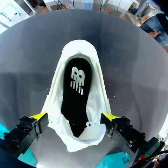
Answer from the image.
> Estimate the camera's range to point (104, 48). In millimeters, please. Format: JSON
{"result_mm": 203}
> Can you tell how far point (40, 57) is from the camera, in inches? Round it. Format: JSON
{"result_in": 8}
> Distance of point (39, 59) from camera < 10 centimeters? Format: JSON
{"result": false}
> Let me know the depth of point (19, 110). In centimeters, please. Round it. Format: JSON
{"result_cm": 20}
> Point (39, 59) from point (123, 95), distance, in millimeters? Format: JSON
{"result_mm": 290}
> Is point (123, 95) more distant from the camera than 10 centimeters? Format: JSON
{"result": true}
